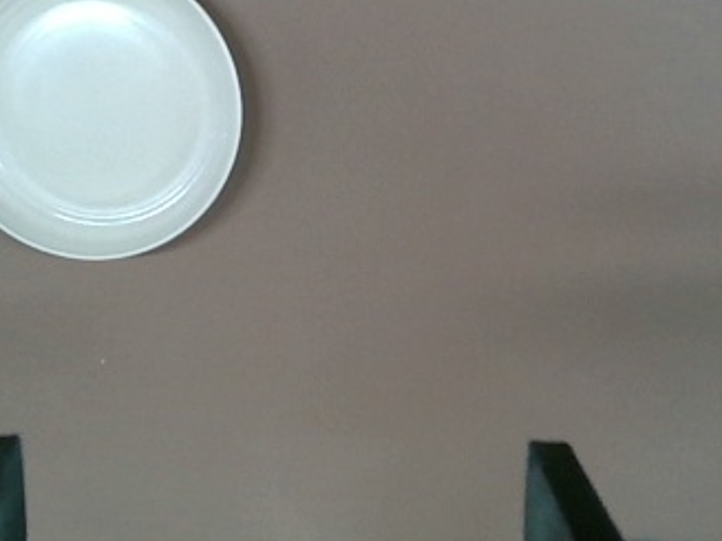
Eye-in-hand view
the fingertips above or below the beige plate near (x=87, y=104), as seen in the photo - below
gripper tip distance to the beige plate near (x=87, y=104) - 43.4cm
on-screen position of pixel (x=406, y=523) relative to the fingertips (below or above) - below
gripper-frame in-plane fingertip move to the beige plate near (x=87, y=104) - left by 15.0cm and up by 4.2cm
